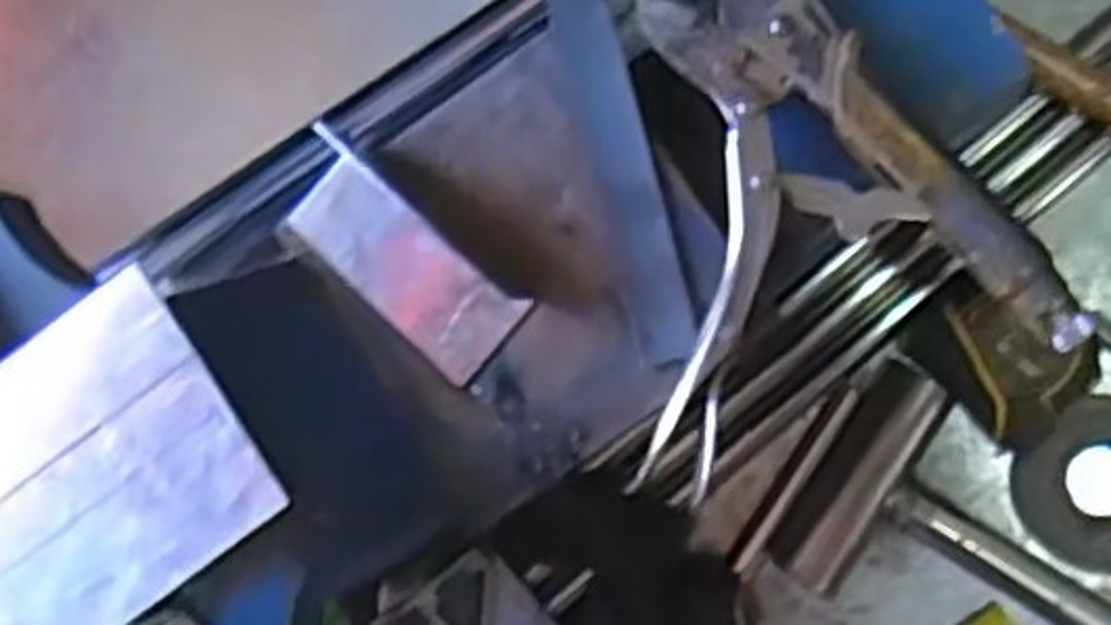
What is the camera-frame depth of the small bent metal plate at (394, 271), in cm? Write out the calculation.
Edges: (313, 126), (529, 311)
Real size across the line of sight ~ 11.5 cm
Size in pixels = sqrt((529 - 313)**2 + (311 - 126)**2) = 284 px
Focal length ~ 1270 px
Distance = focal length * real size / size in pixels = 1270 * 11.5 / 284 = 51.4 cm
